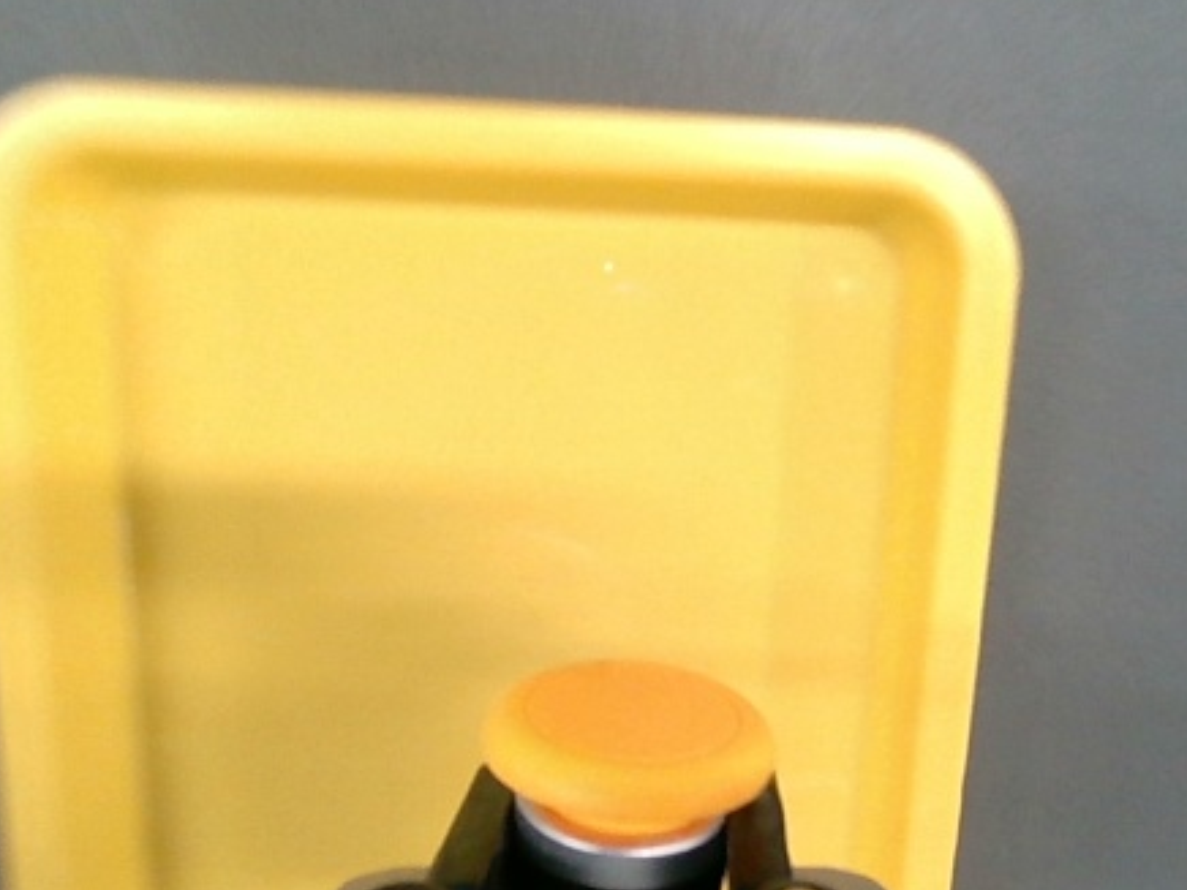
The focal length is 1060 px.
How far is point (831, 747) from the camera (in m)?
0.321
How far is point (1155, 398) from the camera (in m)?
0.305
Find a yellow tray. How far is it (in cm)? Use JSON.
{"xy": [377, 409], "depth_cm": 29.5}
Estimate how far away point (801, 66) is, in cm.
28.3
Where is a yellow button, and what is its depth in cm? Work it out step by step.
Location: (630, 749)
Edges: (485, 752), (771, 752)
Span in the image = 771 - 485 = 286 px
Physical span ≈ 3.7 cm
Depth = focal length · physical span / span in the image = 1060 · 3.7 / 286 = 13.7 cm
